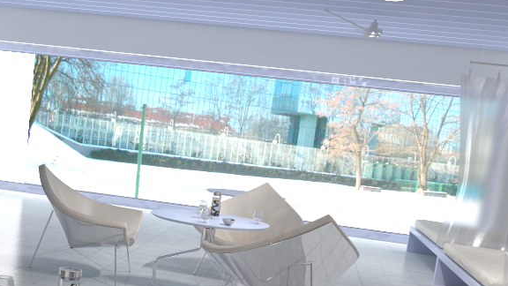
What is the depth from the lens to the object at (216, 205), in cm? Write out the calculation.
Edges: (217, 190), (214, 216)
Actual size parallel to the image plane ≈ 18.3 cm
Apparent size = sqrt((217 - 214)^2 + (216 - 190)^2) = 26 px
Focal length ≈ 780 px
Distance from the camera = focal length * actual size / apparent size = 780 * 18.3 / 26 = 549.0 cm
